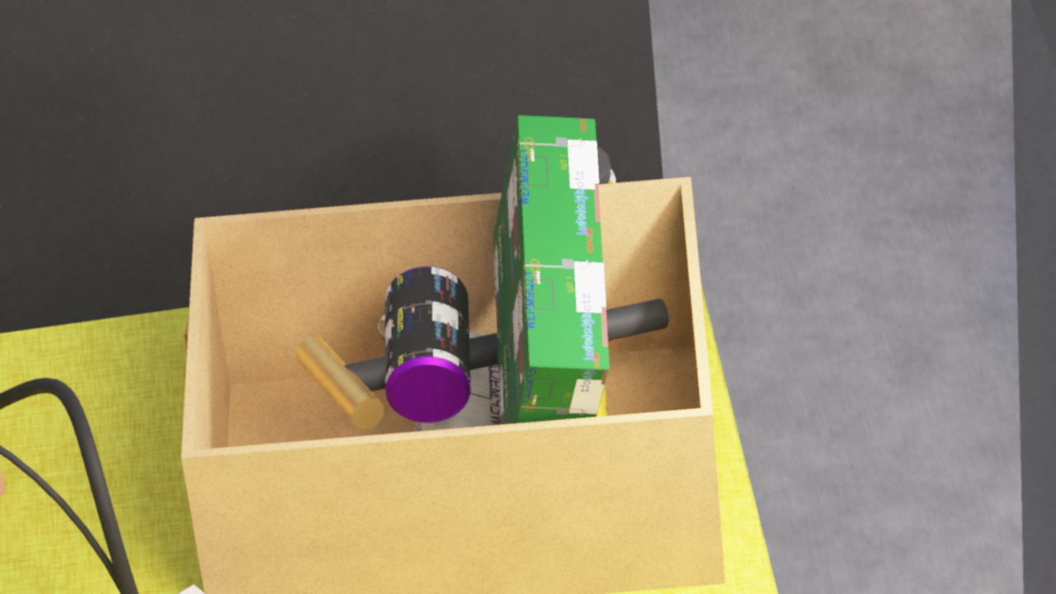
the can located at <427, 345> camera range (centimeters): 340
estimated 3D distance, the can located at <427, 345> to the box located at <550, 275> (centimeters): 14
the box located at <550, 275> depth (centimeters): 331
depth to point <457, 107> (centimeters): 402
distance camera to point <157, 475> (centimeters): 357
point-to-point distance point <252, 525>–point <652, 459> (centimeters): 31
